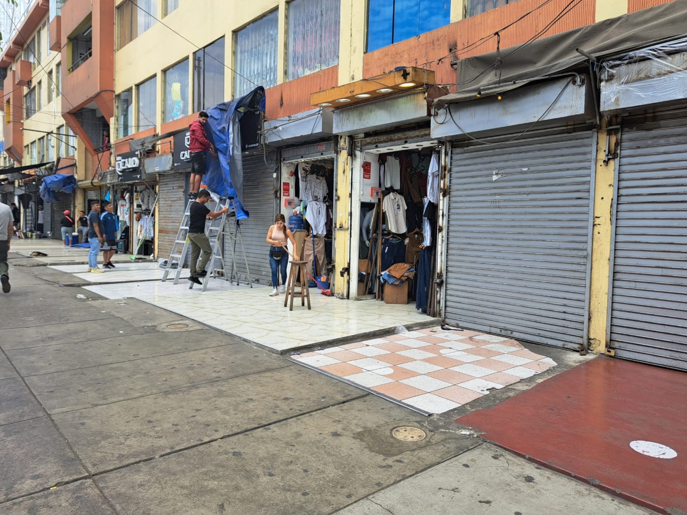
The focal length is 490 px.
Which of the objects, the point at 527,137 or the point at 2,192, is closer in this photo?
the point at 527,137

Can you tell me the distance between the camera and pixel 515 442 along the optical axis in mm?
3674

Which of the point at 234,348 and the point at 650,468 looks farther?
the point at 234,348

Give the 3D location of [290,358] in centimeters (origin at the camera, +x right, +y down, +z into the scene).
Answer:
(-63, 120, 579)

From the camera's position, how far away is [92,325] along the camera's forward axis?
7.14 meters

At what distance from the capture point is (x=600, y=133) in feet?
19.8

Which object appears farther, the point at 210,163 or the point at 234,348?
the point at 210,163

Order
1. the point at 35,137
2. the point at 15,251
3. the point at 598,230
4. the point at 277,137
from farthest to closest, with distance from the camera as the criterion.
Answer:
the point at 35,137 → the point at 15,251 → the point at 277,137 → the point at 598,230

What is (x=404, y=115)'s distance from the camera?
8.04 metres

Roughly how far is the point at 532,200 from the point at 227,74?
30.7 feet

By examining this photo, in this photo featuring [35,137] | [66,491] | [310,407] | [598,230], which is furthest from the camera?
[35,137]

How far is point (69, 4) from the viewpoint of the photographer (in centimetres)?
2270

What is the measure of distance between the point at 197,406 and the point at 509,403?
281 cm

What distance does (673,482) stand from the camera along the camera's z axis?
3.10 meters

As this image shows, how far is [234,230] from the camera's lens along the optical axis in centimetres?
1287

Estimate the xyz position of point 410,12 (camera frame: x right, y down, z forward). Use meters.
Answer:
(1.17, -4.24, 8.43)

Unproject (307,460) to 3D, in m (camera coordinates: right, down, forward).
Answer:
(-0.25, 1.39, 3.33)

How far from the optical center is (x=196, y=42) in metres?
14.2

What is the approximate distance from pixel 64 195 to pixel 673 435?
31.2 m

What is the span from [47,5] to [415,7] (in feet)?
94.1

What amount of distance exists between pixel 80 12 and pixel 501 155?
21.9 m

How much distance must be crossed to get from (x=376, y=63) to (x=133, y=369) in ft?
22.2

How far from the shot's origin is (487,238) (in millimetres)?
7254
